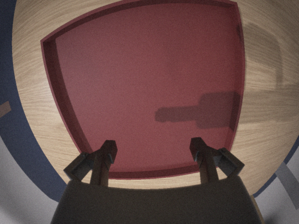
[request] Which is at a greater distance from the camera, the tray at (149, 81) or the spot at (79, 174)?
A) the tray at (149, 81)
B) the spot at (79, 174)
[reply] A
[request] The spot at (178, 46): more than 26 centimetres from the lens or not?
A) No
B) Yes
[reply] A
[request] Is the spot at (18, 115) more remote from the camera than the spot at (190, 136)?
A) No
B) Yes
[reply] B
